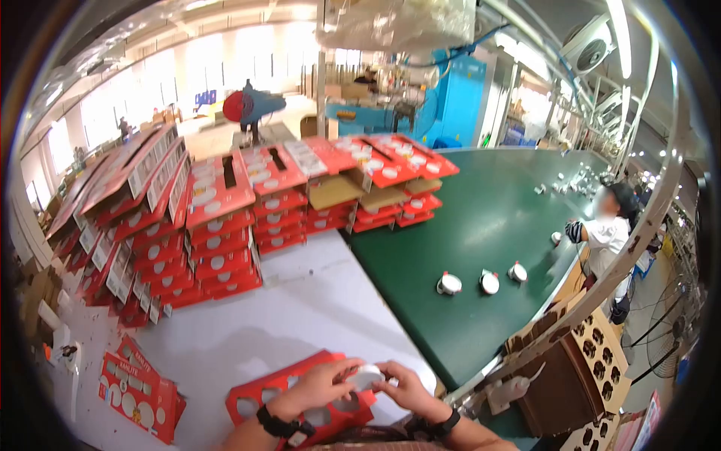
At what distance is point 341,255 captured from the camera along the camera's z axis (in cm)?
85.0

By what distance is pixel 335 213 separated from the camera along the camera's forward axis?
90.0 cm

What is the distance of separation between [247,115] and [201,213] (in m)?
1.195

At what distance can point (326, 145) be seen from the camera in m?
0.881

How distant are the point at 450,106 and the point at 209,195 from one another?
11.807 ft

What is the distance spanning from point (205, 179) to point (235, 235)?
191 millimetres

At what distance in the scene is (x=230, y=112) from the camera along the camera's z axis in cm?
121.1

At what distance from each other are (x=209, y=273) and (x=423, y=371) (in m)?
0.678

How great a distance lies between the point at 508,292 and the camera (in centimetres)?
73.9

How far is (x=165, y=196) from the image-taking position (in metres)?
0.385

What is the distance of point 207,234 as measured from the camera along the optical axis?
51.3cm

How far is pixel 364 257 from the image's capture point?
0.859m

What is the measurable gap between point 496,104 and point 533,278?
13.571ft

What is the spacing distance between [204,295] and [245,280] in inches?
6.30

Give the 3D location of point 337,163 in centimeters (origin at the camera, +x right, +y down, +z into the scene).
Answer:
(-8.3, -23.1, 75.1)

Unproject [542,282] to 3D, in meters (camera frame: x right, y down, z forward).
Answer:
(0.809, 0.224, 0.783)

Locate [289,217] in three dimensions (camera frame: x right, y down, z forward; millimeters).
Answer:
(-249, -51, 768)

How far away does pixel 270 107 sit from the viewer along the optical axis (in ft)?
4.333
